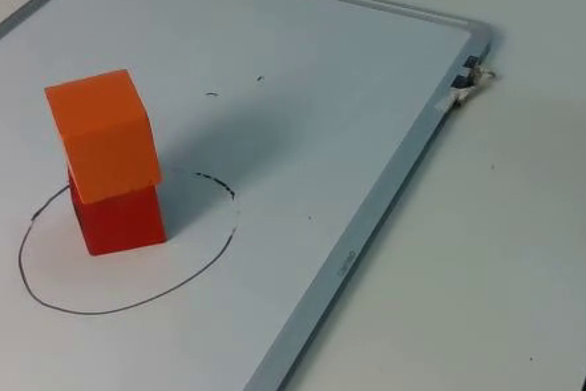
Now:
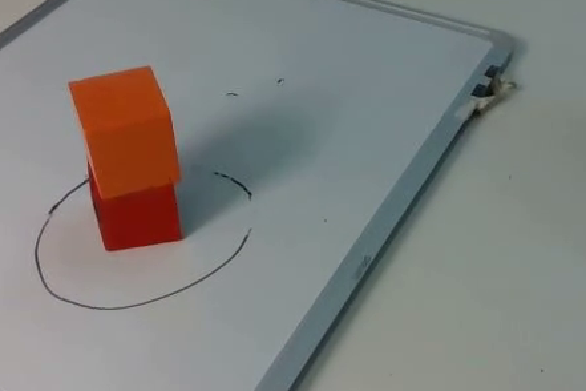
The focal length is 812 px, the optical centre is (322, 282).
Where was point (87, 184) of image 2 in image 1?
[67, 189]
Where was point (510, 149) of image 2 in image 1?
[492, 139]
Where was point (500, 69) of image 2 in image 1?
[479, 59]
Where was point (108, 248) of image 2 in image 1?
[92, 252]
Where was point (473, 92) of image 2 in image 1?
[453, 83]
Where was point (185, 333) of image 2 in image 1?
[172, 335]
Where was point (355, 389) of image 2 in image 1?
[344, 384]
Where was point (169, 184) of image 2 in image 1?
[150, 186]
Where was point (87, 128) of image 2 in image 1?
[64, 133]
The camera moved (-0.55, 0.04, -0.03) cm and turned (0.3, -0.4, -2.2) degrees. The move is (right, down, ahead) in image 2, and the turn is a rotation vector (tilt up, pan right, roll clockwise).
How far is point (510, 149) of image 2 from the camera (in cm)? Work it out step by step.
In image 1: (492, 139)
Lens distortion: small
Corrected for the turn = (492, 139) rotated by (-0.3, 0.4, 2.2) degrees = (503, 150)
Disparity in x = 503 - 510 = -7 px, too small to triangulate
Depth ~ 60.6 cm
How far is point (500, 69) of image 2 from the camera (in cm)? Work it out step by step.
In image 1: (479, 59)
Lens distortion: small
Corrected for the turn = (479, 59) rotated by (-0.3, 0.4, 2.2) degrees = (493, 70)
Disparity in x = 493 - 500 = -7 px, too small to triangulate
Depth ~ 66.5 cm
